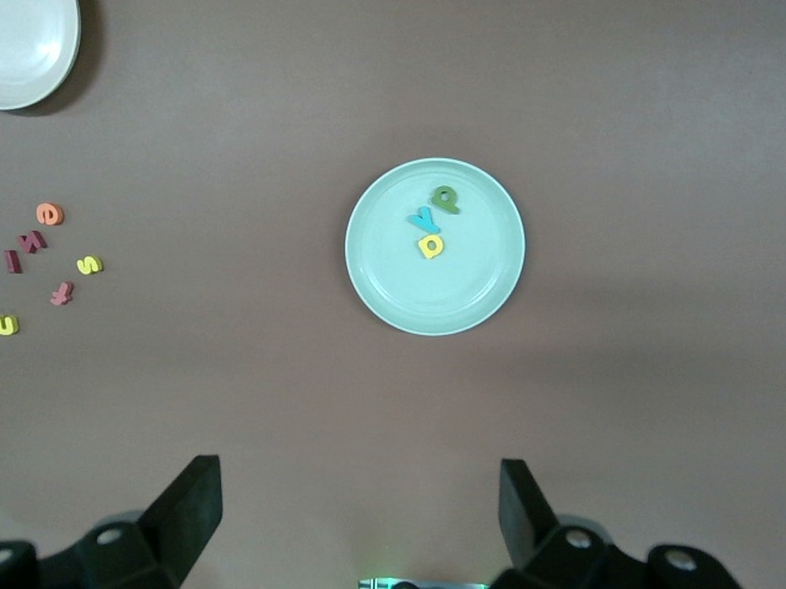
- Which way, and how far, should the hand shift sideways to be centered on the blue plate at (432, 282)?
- 5.8 cm to the right
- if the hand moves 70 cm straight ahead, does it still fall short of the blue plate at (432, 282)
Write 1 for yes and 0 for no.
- 0
